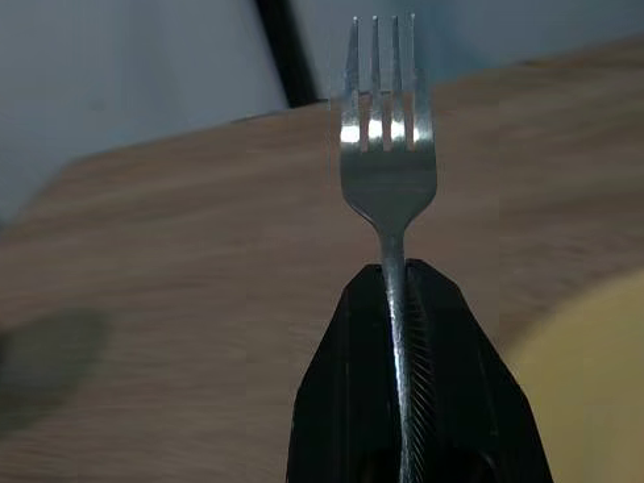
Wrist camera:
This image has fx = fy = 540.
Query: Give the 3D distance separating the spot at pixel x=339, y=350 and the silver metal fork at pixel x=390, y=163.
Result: Approx. 5.9 cm.
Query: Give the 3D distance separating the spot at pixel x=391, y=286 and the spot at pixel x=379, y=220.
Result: Approx. 2.2 cm.
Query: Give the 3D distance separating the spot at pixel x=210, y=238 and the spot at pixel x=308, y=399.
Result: Approx. 29.2 cm.
